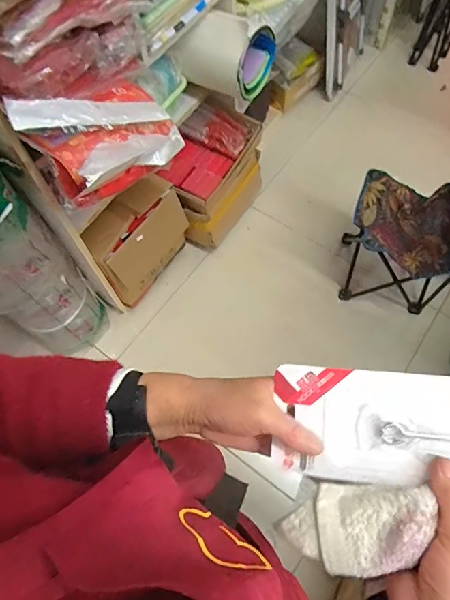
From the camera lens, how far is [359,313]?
4.826 feet

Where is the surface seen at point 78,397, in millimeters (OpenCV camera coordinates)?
(-118, 79, 323)

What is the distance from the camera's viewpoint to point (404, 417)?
12.02 inches

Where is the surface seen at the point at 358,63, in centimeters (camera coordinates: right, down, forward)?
(68.6, -121.0, 205.7)

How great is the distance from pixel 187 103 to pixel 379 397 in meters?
1.118

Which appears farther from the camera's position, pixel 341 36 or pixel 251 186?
pixel 341 36

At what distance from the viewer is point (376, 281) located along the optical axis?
1439 mm

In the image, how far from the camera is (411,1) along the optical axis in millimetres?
2116

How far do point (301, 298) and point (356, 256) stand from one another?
0.245 m

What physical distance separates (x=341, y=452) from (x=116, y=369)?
7.85 inches

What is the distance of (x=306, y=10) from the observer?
1377 mm

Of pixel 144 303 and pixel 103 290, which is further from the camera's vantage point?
pixel 144 303

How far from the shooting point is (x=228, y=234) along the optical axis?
1566 mm

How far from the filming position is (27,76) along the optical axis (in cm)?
69.2

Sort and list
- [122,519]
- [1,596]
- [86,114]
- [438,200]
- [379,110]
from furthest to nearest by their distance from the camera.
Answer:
[379,110] > [438,200] > [86,114] > [122,519] > [1,596]

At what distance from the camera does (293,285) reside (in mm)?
1484

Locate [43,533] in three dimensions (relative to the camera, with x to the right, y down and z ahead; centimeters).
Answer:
(-8.0, 10.3, 17.7)

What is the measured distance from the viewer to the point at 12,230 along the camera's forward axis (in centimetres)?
86.6

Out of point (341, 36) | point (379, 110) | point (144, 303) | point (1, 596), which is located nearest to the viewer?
point (1, 596)

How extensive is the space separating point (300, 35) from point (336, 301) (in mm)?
1104

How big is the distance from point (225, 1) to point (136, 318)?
100.1 cm

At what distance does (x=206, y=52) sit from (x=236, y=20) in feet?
0.348

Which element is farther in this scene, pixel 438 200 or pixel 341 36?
pixel 341 36
